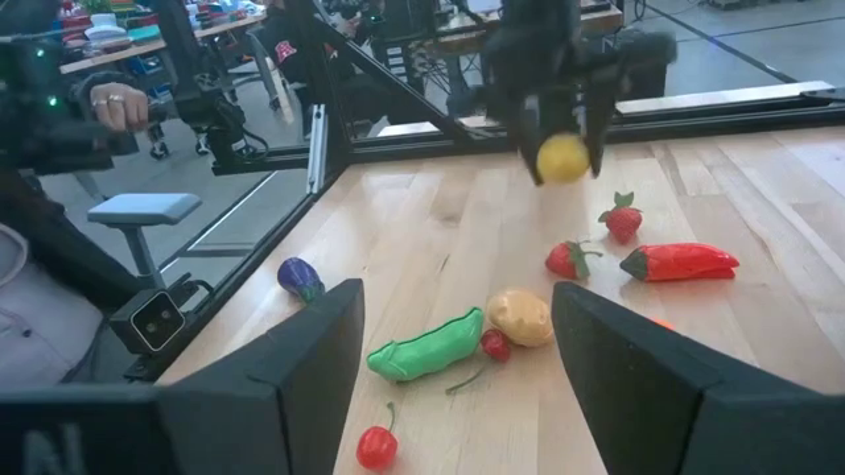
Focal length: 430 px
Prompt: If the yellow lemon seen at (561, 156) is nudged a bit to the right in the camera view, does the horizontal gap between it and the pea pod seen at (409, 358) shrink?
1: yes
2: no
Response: 2

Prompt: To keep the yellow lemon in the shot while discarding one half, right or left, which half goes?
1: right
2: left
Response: 2

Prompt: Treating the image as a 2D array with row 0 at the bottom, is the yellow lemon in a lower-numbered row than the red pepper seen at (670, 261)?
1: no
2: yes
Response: 1

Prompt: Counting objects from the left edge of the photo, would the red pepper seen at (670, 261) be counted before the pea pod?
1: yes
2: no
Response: 2

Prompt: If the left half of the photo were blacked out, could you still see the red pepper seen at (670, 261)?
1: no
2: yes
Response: 2

